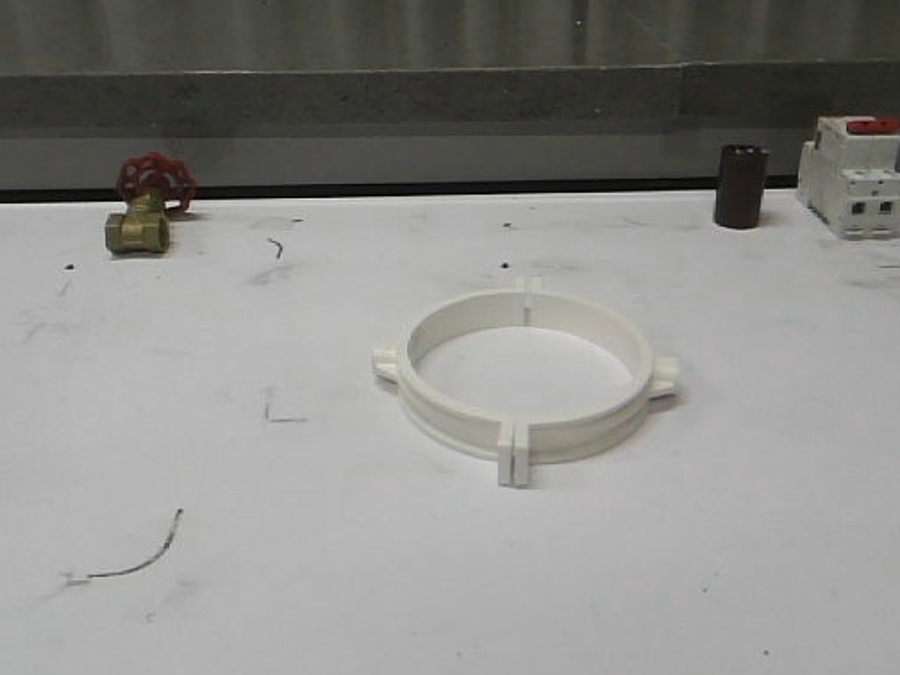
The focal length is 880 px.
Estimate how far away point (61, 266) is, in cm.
55.5
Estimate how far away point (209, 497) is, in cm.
35.5
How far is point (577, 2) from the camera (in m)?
1.267
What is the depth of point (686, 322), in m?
0.481
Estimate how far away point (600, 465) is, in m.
0.371
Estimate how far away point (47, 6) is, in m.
1.244
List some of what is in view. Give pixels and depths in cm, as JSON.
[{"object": "black cylindrical capacitor", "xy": [741, 170], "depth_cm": 57.4}, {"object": "brass valve red handle", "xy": [159, 184], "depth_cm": 59.9}, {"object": "grey stone countertop", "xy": [563, 43], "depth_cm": 125.1}]
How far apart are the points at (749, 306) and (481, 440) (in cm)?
20.4
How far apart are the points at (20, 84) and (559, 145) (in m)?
0.389
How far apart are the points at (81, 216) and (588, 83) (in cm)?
37.4
